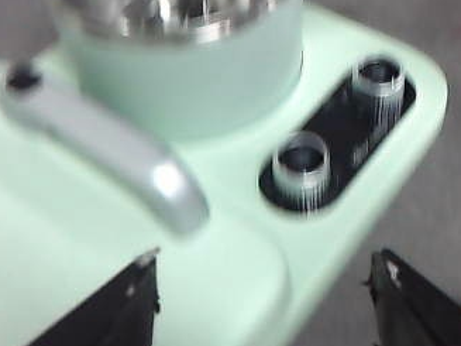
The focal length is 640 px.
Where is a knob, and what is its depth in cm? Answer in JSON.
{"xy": [300, 164], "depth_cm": 36.5}
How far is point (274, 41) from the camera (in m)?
0.38
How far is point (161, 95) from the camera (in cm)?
36.6
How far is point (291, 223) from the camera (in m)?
0.35
